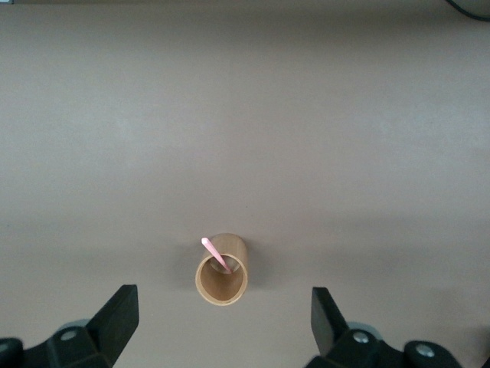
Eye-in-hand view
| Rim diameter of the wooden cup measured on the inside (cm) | 7.3 cm |
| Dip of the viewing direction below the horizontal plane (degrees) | 85 degrees |
